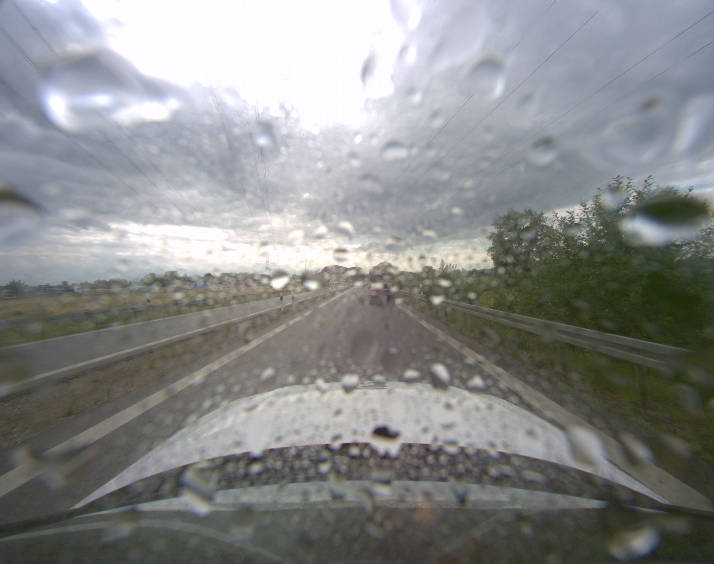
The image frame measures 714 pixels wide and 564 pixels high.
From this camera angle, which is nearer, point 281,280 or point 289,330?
point 289,330

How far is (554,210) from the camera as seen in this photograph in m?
7.33

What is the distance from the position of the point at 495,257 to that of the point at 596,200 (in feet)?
262

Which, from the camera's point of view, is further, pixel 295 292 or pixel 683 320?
pixel 295 292

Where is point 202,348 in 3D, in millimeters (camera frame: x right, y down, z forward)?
(-4039, 1688, 6745)

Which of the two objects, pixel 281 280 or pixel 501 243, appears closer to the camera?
pixel 281 280

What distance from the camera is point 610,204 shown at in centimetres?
620

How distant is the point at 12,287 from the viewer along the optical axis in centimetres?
6837

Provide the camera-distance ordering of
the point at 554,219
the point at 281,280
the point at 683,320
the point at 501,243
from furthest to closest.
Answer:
the point at 501,243 → the point at 281,280 → the point at 554,219 → the point at 683,320

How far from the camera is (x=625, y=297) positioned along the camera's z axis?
501cm

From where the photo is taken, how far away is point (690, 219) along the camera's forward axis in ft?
17.5

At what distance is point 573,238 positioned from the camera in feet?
25.4

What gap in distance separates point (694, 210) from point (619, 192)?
1.57 m

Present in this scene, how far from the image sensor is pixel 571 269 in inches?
261

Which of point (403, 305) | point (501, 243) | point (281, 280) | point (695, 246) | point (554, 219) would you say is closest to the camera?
point (695, 246)

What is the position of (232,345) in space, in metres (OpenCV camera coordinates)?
(-3.21, 1.60, 6.63)

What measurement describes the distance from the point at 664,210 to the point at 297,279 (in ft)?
46.3

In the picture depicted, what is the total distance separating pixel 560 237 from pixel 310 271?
11753mm

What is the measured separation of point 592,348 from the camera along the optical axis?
3934mm

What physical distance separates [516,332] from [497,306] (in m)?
6.07

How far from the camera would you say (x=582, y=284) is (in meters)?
6.03

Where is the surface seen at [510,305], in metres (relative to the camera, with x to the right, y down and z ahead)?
(5.66, 0.94, 10.19)

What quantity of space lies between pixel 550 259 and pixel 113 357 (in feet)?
37.2
